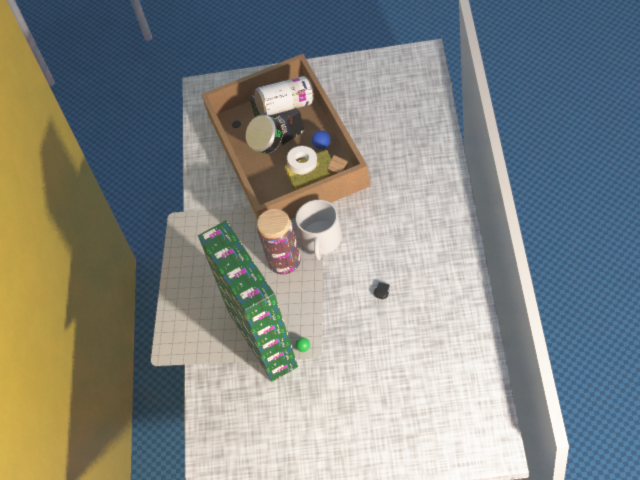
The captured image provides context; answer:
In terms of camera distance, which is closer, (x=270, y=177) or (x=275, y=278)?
(x=275, y=278)

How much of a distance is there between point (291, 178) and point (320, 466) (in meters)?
0.67

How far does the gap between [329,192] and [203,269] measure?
32.1cm

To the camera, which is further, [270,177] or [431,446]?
[270,177]

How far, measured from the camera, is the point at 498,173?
2227 mm

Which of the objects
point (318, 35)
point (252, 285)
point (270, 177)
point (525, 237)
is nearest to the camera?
point (252, 285)

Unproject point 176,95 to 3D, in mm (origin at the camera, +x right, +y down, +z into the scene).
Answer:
(-490, -493, 3683)

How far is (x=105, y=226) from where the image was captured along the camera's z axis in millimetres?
3016

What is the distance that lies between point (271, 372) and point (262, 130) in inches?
22.96

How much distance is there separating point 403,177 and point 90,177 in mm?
967

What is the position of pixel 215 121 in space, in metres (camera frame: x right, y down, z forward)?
(-0.239, -0.271, 2.469)

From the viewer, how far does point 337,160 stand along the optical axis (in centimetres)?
235.6

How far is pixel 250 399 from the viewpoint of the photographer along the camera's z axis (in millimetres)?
2145

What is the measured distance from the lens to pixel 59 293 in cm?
252.3

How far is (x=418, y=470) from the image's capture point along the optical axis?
2016 millimetres

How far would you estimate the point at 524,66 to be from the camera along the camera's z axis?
3549mm

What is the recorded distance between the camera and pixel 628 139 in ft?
10.91
